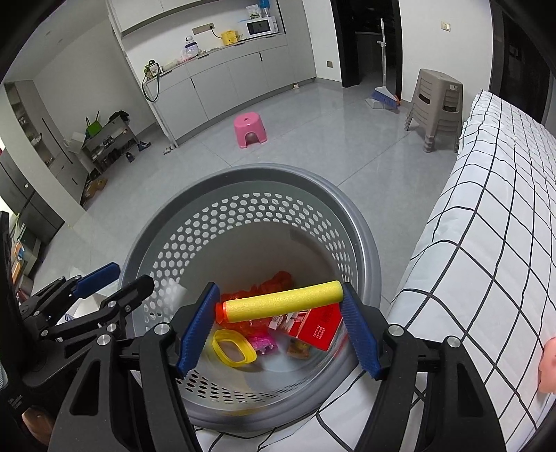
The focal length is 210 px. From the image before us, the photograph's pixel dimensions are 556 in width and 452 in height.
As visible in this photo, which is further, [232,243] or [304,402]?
[232,243]

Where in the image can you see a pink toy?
(548,362)

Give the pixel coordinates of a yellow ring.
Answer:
(234, 352)

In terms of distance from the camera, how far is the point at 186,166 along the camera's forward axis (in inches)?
66.04

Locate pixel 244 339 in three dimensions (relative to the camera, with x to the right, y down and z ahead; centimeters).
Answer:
(-5.8, 16.9, 32.2)

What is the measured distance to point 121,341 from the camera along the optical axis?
0.205 ft

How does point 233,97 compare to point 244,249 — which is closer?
point 244,249

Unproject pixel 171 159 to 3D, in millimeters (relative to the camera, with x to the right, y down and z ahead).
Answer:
(-1087, -789, 1849)

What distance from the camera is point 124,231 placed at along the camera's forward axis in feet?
4.620

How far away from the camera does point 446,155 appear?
1.186 meters

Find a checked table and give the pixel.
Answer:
(493, 223)

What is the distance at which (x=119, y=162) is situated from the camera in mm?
2345

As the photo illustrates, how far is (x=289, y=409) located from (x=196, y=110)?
2405 mm

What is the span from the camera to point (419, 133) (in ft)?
4.499

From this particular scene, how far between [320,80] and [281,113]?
1155 millimetres

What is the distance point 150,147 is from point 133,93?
3.981 feet

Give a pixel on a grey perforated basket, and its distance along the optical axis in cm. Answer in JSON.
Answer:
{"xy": [361, 243], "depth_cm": 15.2}

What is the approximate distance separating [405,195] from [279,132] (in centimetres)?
114.6

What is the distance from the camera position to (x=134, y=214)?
1492 millimetres

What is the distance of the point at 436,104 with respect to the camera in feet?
3.043

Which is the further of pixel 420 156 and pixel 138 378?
pixel 420 156
